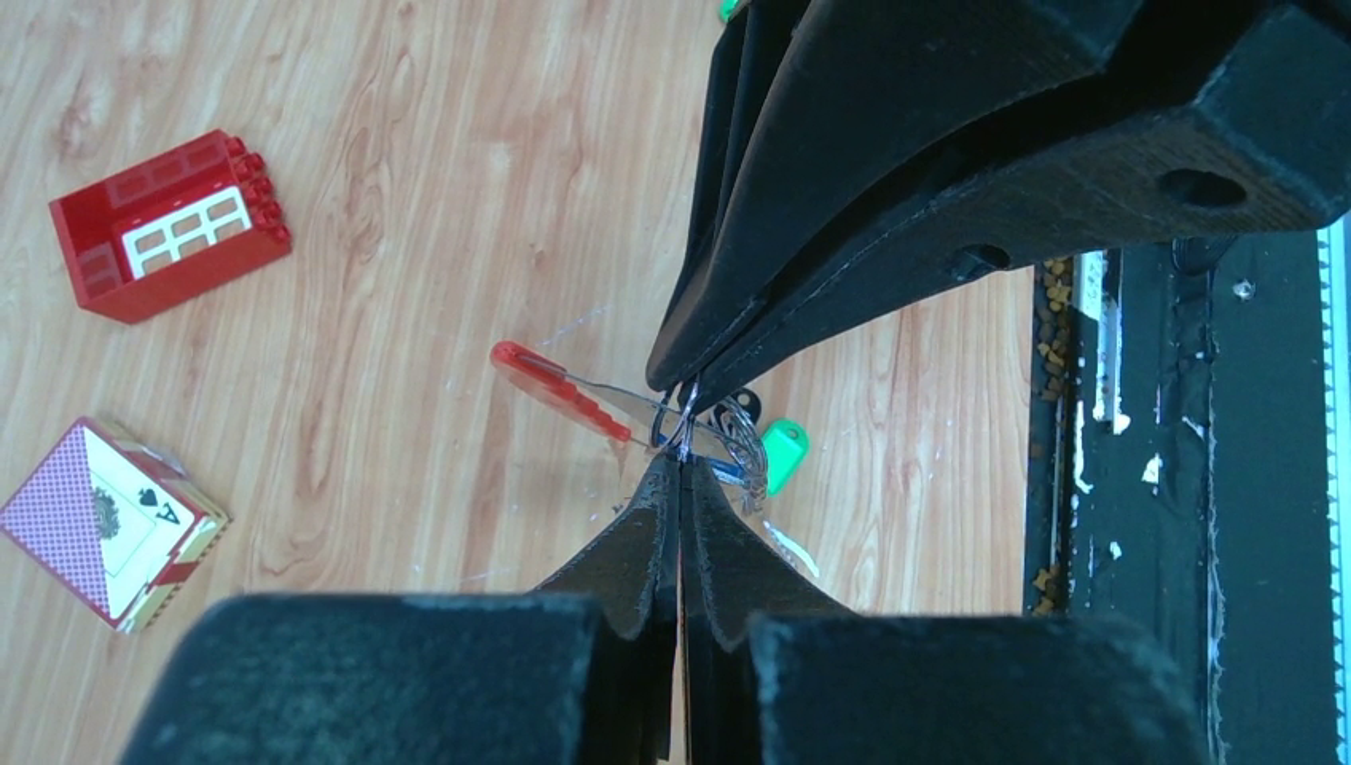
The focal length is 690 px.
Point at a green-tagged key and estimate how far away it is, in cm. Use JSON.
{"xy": [786, 439], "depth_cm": 33.4}
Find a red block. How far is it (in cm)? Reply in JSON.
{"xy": [171, 227], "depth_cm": 38.5}
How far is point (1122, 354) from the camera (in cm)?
34.8
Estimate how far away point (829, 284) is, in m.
0.113
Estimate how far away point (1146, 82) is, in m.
0.064
